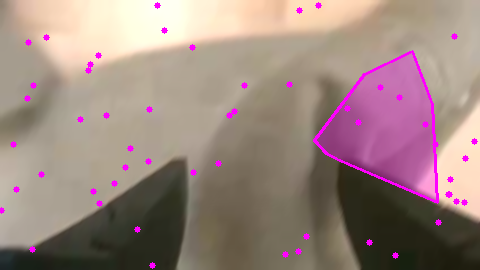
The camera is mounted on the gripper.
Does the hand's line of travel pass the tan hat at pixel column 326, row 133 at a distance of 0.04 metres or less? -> Yes
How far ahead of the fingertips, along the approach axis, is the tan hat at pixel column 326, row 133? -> Approx. 0.027 metres
